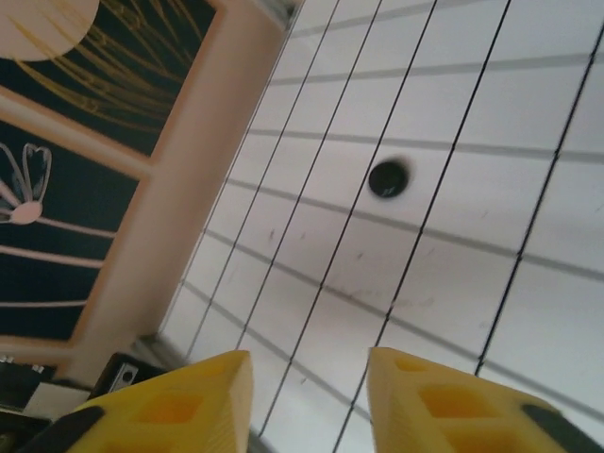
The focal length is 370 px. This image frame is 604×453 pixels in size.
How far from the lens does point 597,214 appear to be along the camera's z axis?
0.305 meters

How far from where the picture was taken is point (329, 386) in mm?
416

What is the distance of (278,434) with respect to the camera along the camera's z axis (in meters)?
0.439

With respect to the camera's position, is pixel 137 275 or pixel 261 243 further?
pixel 137 275

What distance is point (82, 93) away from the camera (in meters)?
0.578

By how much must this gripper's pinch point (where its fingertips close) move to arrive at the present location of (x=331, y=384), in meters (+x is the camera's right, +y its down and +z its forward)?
(0.031, 0.138, 0.322)

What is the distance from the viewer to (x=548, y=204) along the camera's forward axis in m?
0.332

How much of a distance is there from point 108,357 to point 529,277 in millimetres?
698

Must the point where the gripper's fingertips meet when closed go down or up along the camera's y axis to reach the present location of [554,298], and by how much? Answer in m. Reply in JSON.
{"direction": "down", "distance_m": 0.022}

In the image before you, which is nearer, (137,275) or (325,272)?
(325,272)

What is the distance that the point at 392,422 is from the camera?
2.91 inches

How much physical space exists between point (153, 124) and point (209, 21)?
8.73 inches

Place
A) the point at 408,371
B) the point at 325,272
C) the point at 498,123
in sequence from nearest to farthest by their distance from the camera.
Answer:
the point at 408,371, the point at 498,123, the point at 325,272

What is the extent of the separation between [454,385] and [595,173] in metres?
0.341

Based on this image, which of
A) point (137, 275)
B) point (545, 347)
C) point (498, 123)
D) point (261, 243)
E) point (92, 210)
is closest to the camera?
point (545, 347)

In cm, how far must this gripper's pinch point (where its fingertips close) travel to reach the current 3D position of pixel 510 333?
29.3

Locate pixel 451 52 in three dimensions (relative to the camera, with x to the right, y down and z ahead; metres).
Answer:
(0.183, -0.217, 0.451)

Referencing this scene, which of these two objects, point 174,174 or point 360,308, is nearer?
point 360,308

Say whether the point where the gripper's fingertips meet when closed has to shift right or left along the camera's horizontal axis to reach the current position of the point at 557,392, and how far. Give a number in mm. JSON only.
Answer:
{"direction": "right", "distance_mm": 196}

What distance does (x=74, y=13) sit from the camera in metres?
0.550

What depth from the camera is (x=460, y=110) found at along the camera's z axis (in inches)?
16.48

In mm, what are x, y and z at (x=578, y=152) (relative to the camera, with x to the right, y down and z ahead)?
(247, -69, 328)

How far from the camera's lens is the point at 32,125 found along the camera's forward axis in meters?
0.545

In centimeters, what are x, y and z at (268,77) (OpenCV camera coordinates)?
(-6.3, -29.0, 70.6)

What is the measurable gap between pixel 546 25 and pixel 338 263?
1.110 ft

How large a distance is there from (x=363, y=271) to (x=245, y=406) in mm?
353

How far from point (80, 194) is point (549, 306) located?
654 millimetres
